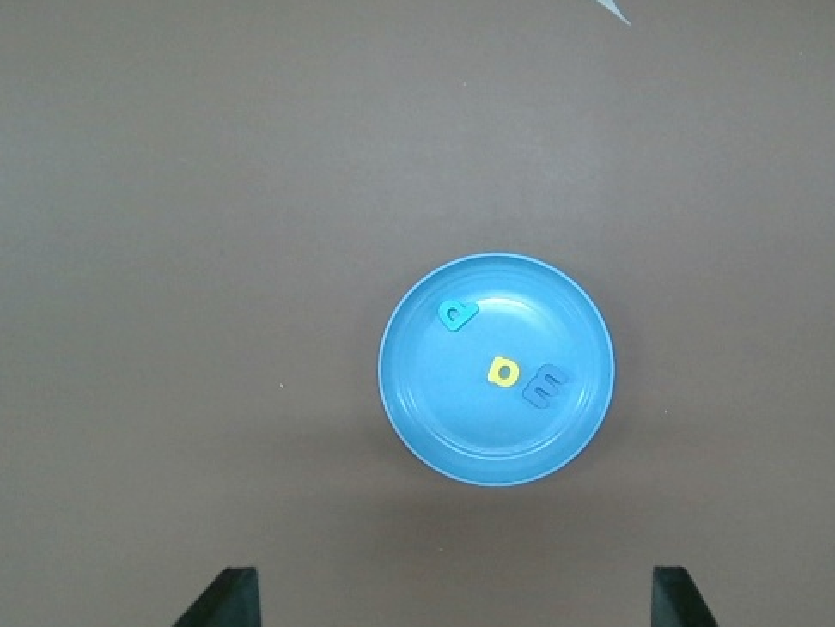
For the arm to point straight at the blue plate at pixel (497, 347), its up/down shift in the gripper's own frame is eleven millimetres up.
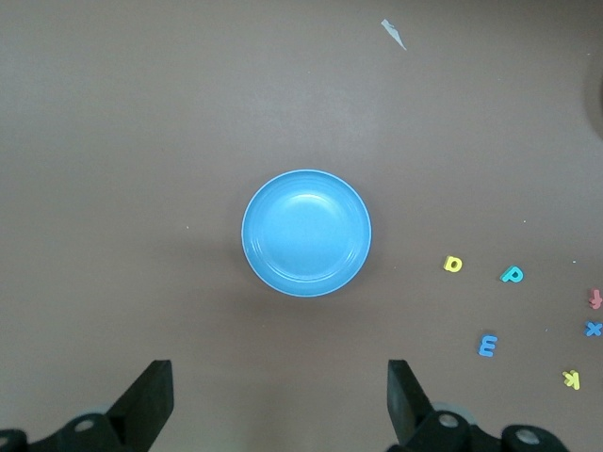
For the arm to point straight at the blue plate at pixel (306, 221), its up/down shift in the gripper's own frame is thirty-nine millimetres up.
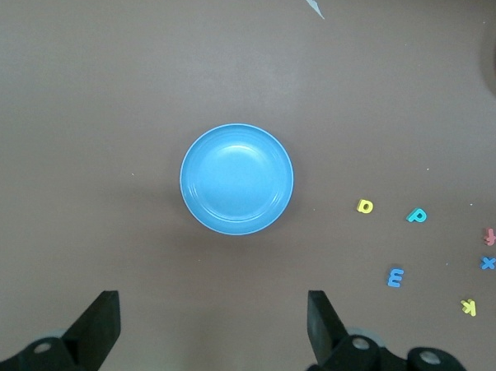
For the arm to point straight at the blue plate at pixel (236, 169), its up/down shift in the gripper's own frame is forty-one millimetres up.
